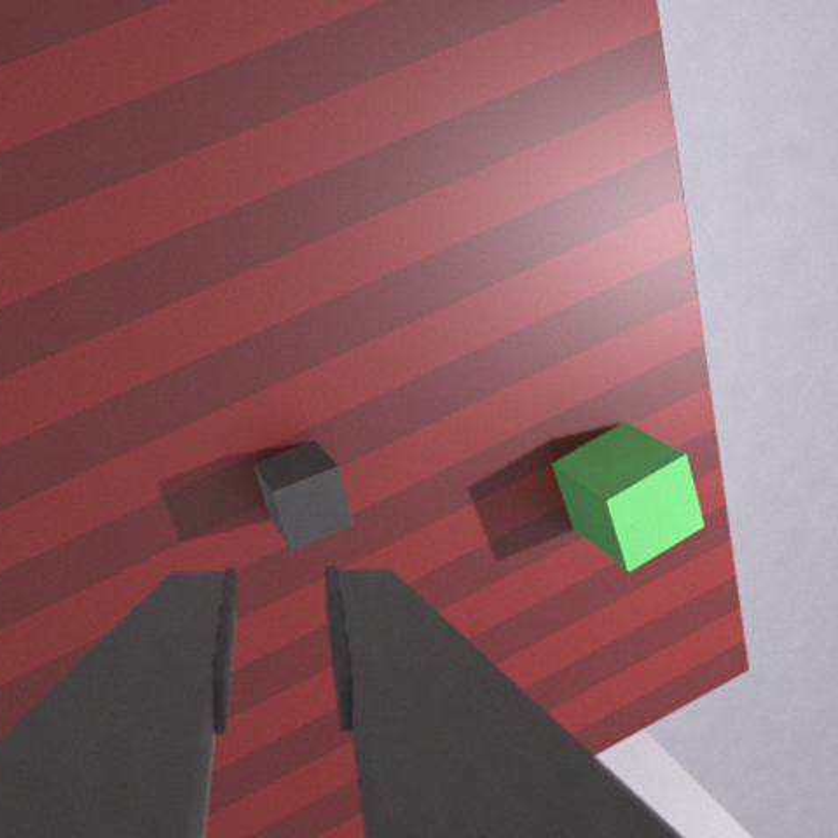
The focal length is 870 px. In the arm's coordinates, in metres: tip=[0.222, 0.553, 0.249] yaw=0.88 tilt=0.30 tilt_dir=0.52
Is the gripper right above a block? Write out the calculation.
Block: pixel (304, 494)
Where the gripper would land: (88, 240)
Gap right in the image: about 0.082 m
Gap up in the image: about -0.114 m
Image right, in the arm's axes = (cos(yaw), sin(yaw)) = (cos(0.88), sin(0.88)) = (0.637, 0.771)
Image up, in the arm's axes = (-sin(yaw), cos(yaw)) = (-0.771, 0.637)
Move = gap right * image right + gap up * image up = 0.082 * (0.637, 0.771) + (-0.114) * (-0.771, 0.637) = (0.140, -0.009) m
Target = tip + move = (0.222, 0.553) + (0.140, -0.009) = (0.362, 0.544) m
Length of the move = sqrt(0.140^2 + (-0.009)^2) = 0.140 m
Lined up (within 0.02 m)? 0.140 >= 0.02, so no
